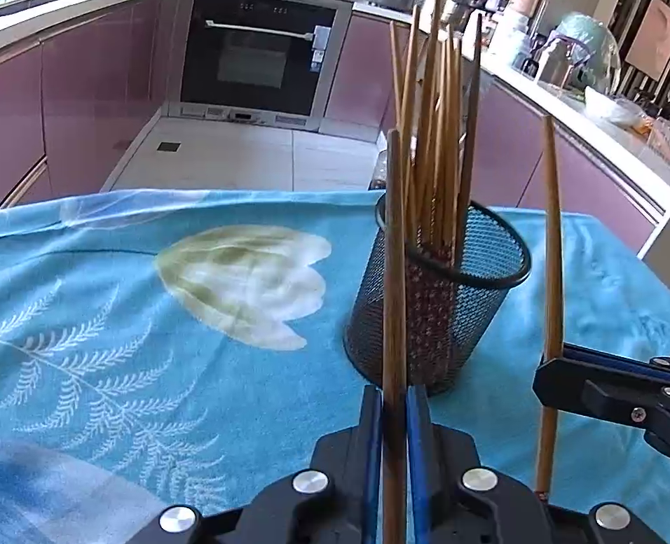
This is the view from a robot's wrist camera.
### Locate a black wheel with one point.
I'd need a view that shows the black wheel, and this one doesn't.

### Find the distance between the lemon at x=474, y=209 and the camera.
No lemon in view, so I can't say.

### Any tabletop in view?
yes

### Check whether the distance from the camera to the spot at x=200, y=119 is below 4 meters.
yes

